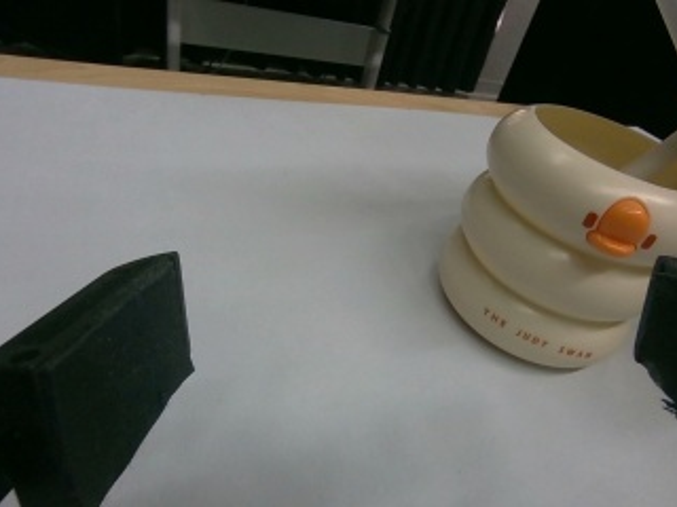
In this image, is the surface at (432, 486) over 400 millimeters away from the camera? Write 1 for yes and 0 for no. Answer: 0
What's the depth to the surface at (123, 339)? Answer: 70 millimeters.
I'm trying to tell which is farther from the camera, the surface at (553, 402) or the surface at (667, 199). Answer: The surface at (553, 402).
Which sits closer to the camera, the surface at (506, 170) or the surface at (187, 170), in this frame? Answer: The surface at (506, 170).
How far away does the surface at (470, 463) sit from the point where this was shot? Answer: 170 millimeters.
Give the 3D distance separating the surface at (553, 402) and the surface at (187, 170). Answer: 237 millimeters.
